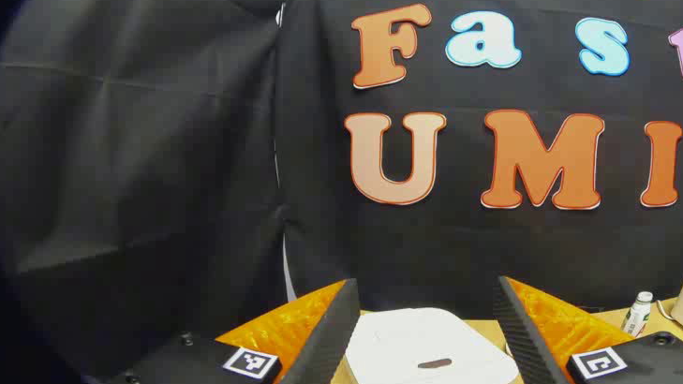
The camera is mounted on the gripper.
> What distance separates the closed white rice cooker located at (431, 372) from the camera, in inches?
13.6 inches
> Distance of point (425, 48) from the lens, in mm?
822 millimetres
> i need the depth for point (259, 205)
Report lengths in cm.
100.7 centimetres
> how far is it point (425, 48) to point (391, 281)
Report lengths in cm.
88.0 centimetres
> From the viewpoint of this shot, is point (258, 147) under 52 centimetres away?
No
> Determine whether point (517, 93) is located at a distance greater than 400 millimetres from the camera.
Yes
